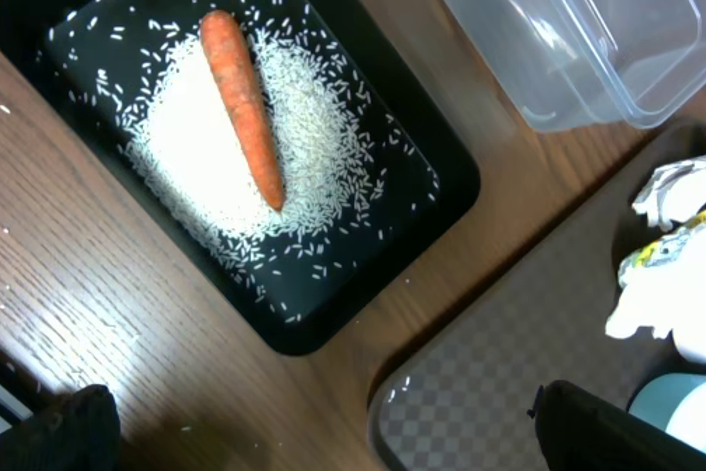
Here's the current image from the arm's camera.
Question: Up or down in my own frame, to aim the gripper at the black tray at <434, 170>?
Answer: Down

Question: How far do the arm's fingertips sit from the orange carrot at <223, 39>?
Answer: 0.252 metres

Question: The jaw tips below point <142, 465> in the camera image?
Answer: No

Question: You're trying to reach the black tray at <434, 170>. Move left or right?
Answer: Right

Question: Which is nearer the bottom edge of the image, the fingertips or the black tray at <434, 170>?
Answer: The fingertips

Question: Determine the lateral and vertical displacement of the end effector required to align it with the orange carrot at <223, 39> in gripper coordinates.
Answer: Left by 0.062 metres, then up by 0.064 metres

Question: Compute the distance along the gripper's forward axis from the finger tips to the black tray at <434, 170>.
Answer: 0.264 metres

